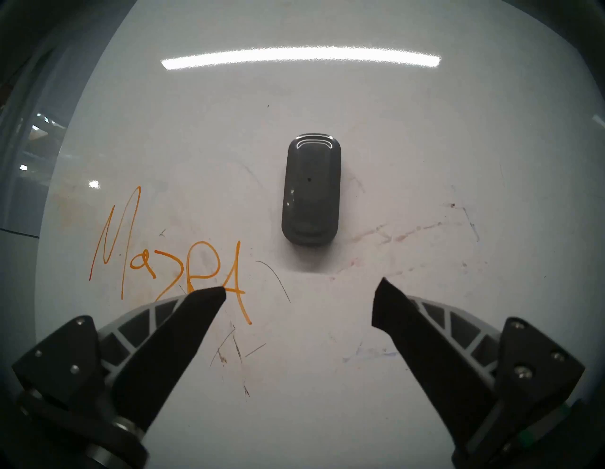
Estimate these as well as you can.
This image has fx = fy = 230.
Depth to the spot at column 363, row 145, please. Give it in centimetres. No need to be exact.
about 27 cm
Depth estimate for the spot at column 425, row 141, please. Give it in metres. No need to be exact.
about 0.26 m
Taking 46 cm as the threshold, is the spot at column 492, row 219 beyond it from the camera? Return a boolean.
false
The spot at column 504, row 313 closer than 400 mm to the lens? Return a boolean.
true
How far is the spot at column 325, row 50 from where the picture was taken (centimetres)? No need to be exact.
about 29 cm
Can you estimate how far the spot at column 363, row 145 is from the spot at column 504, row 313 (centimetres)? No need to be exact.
about 26 cm
